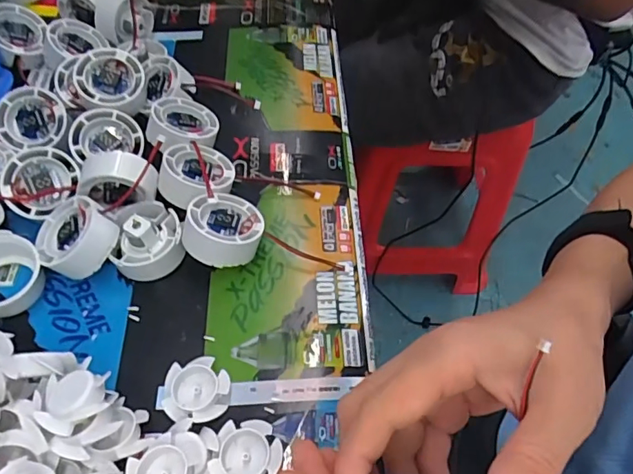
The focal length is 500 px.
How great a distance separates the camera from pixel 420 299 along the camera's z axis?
3.775ft

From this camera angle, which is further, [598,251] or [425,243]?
[425,243]

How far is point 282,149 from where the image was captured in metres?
0.429

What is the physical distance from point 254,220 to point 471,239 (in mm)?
776

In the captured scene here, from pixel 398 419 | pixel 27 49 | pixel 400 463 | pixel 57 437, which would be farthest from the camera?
pixel 27 49

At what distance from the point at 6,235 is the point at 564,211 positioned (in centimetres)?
122.4

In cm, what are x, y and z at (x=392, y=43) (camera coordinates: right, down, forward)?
(11.0, -28.3, 73.2)

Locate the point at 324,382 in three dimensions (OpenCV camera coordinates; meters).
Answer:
(0.005, 0.092, 0.318)

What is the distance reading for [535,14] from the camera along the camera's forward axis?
26.29 inches

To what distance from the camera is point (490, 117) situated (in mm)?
761

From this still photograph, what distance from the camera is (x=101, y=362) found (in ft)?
1.060

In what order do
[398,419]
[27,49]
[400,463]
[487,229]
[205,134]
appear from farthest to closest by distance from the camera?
1. [487,229]
2. [27,49]
3. [205,134]
4. [400,463]
5. [398,419]

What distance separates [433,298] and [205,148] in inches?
34.23

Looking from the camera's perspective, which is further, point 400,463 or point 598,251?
point 598,251

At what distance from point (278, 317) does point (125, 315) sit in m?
0.105

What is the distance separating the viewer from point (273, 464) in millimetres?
281

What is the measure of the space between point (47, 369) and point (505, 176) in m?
0.813

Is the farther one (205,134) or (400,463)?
(205,134)

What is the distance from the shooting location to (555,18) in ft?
2.178

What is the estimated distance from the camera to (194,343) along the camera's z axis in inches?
13.07

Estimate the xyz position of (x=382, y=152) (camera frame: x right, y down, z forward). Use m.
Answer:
(0.106, -0.136, 0.806)

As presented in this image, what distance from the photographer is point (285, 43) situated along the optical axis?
509 mm

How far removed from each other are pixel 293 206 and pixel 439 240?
917 mm
